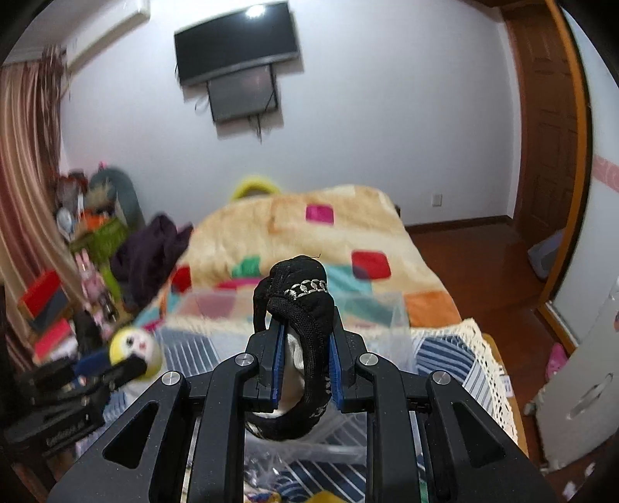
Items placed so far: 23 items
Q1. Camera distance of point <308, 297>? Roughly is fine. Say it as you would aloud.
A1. Ten centimetres

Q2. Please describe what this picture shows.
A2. A black gripper holds a dark looped item with a chain-like trim over a clear plastic container, with a colorful patterned blanket, a wall-mounted screen and a doorway in the background.

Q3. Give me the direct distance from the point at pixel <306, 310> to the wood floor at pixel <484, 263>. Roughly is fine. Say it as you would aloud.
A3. One hundred sixty-three centimetres

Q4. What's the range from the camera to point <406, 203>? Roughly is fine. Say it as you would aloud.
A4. One hundred fifty-five centimetres

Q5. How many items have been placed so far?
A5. A total of 23 items have been placed so far.

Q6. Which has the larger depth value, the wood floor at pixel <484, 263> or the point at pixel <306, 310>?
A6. The wood floor

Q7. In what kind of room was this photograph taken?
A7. A bedroom.

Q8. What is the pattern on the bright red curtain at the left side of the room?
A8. The curtain is not bright red; it is a brownish beige with vertical stripes.

